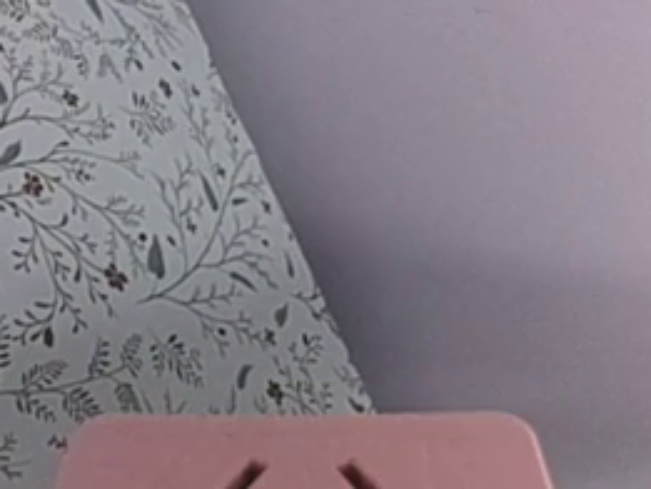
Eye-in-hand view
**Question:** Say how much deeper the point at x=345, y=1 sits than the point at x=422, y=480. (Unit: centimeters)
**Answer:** 67.7 cm

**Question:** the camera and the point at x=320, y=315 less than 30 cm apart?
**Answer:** no

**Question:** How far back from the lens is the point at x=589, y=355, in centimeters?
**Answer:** 73.6 cm

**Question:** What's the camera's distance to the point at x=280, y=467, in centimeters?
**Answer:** 9.2 cm

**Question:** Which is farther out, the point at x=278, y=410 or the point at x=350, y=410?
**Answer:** the point at x=350, y=410

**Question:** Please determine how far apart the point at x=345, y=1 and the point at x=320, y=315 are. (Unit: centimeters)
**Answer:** 29.1 cm

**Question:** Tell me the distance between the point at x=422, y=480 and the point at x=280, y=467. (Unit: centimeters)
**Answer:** 1.6 cm

